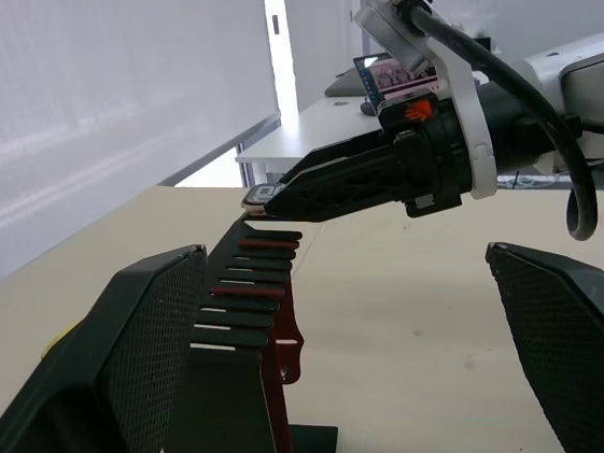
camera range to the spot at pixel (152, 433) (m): 0.071
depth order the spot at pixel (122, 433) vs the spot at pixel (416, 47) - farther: spot at pixel (416, 47)
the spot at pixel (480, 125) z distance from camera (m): 0.184
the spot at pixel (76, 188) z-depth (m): 0.810
